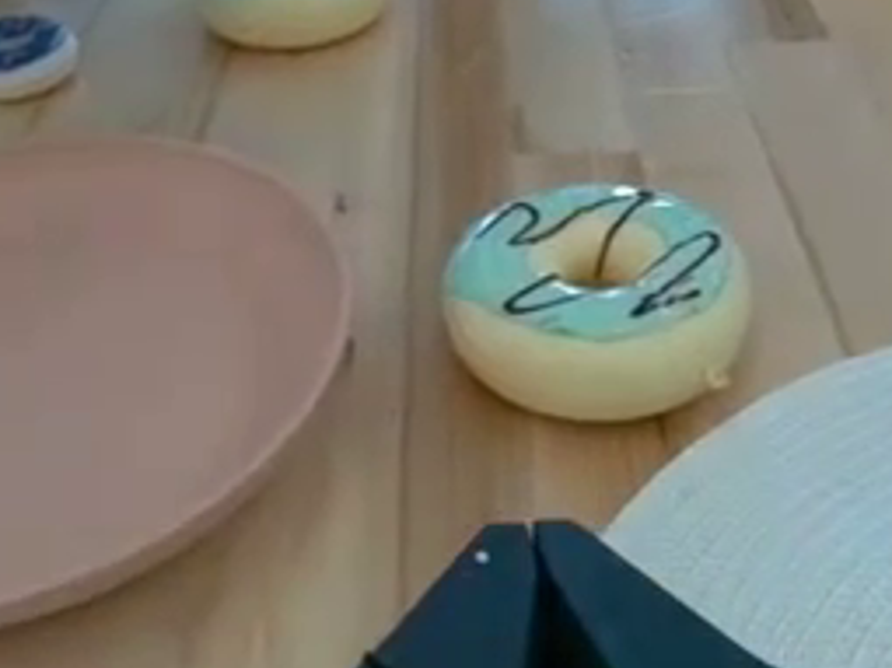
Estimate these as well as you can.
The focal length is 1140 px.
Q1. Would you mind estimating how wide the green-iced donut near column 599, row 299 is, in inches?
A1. I'd estimate 3 inches.

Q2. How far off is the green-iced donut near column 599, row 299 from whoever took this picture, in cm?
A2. The green-iced donut near column 599, row 299 sits about 29 centimeters away.

